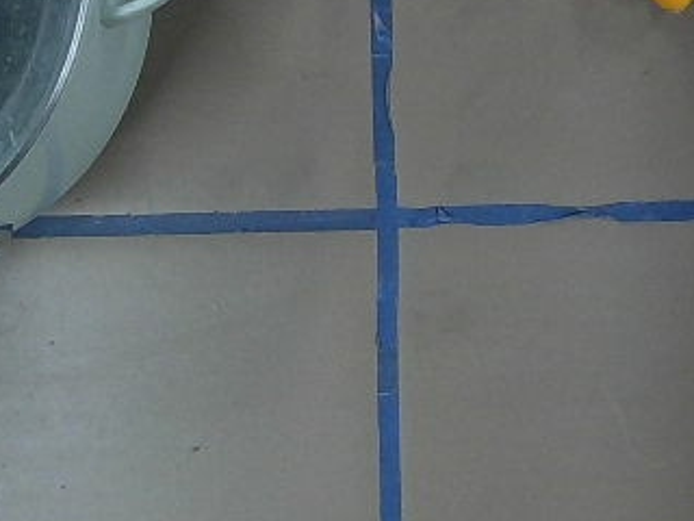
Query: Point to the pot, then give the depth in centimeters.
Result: (x=105, y=85), 37.2 centimetres
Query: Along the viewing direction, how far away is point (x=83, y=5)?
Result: 32.5 centimetres.
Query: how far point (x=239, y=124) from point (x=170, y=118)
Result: 3.3 centimetres.
